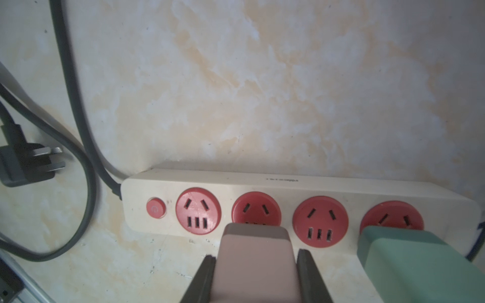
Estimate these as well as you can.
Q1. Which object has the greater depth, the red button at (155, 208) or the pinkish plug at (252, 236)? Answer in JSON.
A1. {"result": "red button"}

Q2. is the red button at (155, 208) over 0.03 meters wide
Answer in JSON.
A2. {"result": false}

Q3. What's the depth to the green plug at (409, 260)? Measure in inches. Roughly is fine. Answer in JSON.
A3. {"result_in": 3}

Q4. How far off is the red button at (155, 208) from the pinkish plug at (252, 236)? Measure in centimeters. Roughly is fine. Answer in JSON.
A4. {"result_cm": 9}

